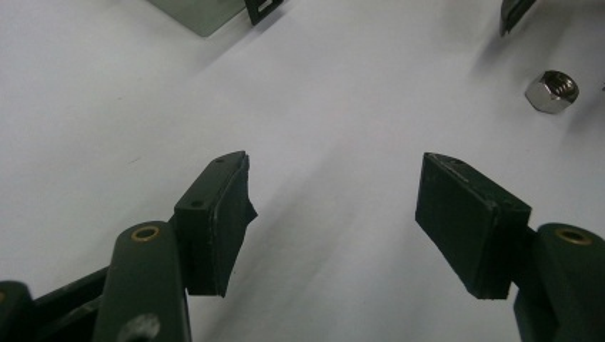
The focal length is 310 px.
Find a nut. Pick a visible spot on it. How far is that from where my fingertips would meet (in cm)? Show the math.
Where the fingertips would meet: pixel (330, 176), depth ≈ 11.2 cm
Nut: pixel (551, 90), depth ≈ 16.9 cm
Forward = object depth - fingertip depth = 16.9 - 11.2 = 5.7 cm
Right of the fingertips ≈ 12.7 cm
Down from the fingertips ≈ -4.6 cm
Total distance = sqrt(forward^2 + right^2 + down^2) = sqrt(5.7^2 + 12.7^2 + (-4.6)^2) = 14.7 cm
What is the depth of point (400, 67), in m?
0.18
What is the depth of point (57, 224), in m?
0.12
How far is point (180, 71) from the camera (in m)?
0.16
